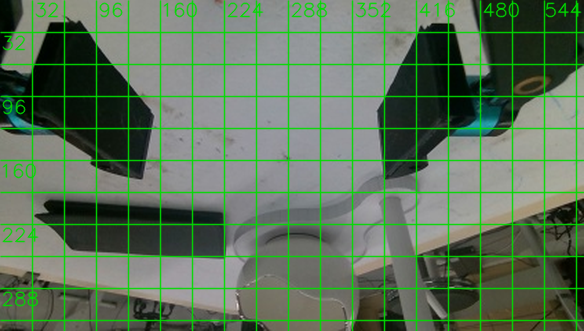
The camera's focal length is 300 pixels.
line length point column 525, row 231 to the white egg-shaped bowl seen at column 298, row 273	1.693 m
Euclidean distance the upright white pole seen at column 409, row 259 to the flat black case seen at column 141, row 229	0.274 m
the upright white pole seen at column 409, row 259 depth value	0.249 m
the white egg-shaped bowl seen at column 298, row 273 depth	0.286 m
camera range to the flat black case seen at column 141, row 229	0.325 m
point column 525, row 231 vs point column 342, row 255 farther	point column 525, row 231
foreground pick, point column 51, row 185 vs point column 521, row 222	point column 51, row 185
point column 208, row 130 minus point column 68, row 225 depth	-0.083 m
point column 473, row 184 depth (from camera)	0.292 m
